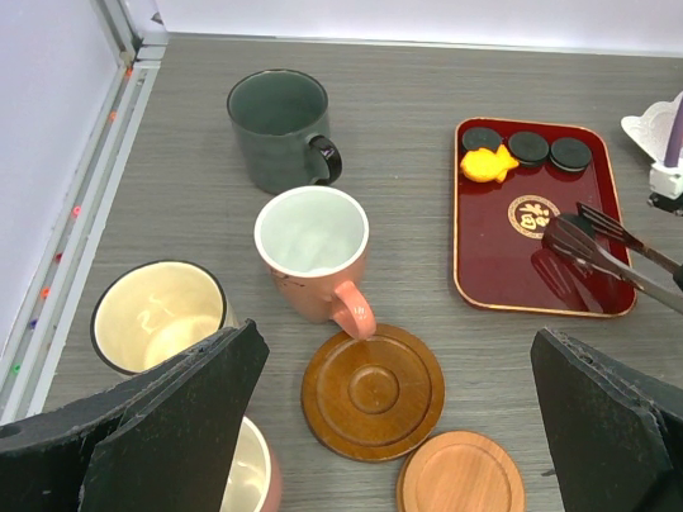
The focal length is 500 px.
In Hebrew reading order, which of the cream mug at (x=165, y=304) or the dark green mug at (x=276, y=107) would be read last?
the cream mug
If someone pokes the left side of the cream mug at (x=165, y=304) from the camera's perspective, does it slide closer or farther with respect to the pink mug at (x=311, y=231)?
closer
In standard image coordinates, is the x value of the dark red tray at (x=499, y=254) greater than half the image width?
yes
